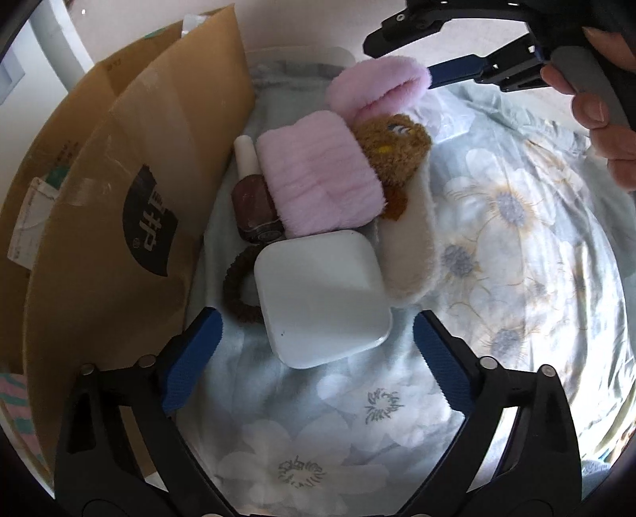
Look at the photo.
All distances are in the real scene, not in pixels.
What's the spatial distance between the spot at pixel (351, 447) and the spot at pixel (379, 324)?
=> 8.4 centimetres
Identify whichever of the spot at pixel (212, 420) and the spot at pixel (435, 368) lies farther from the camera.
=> The spot at pixel (212, 420)
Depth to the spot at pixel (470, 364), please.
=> 7.0 centimetres
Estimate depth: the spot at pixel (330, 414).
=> 12.2 centimetres
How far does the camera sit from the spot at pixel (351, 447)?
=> 11.6 centimetres
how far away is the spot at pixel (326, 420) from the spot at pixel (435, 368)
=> 7.5 centimetres
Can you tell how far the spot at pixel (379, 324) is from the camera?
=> 12.0 centimetres
